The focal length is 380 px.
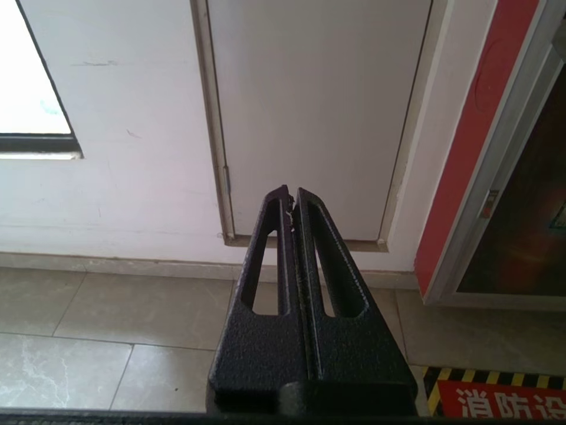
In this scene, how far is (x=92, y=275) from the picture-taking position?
1.451 meters

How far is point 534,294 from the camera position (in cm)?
114.2

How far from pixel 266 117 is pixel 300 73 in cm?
15.1

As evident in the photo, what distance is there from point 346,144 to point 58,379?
1.160 m

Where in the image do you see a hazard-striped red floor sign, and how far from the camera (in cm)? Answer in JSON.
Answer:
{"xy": [529, 398], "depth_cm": 114.0}

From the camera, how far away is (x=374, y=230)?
1.314 metres

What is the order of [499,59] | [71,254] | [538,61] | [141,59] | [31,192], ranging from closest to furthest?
[538,61], [499,59], [141,59], [31,192], [71,254]

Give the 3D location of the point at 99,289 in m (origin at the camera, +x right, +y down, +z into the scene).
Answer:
(-0.698, 0.291, 1.407)

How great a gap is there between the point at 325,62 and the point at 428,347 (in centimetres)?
92.9

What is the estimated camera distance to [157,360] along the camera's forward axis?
1.217m

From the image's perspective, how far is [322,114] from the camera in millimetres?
1052

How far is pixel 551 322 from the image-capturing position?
4.299 feet

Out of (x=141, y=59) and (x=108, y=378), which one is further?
(x=108, y=378)

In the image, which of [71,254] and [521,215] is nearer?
[521,215]

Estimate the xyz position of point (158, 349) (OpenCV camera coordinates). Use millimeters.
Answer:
(-415, 455, 1243)

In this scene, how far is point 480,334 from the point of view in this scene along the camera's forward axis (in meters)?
1.283

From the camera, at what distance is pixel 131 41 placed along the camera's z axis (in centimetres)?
91.2

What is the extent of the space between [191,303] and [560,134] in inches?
45.74
